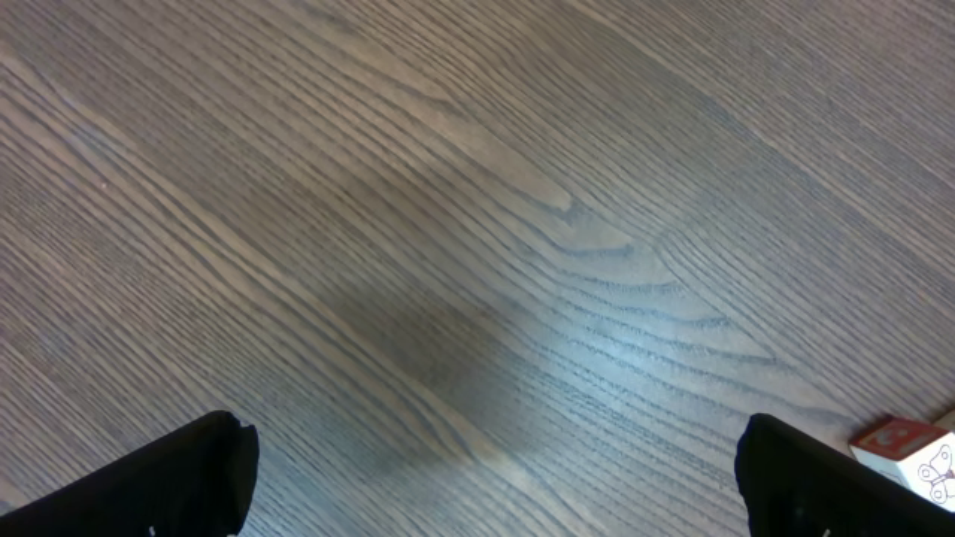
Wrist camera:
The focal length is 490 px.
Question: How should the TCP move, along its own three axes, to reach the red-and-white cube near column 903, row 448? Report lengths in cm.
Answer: right by 19.8 cm, then down by 10.1 cm, then forward by 9.4 cm

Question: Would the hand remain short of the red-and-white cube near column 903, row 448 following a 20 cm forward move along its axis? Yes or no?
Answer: no

